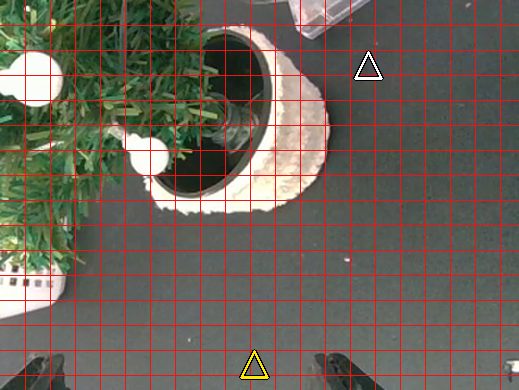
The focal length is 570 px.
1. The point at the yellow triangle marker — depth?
35.0 cm
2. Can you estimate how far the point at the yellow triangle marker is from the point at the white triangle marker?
18.8 cm
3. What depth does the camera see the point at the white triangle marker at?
33.7 cm
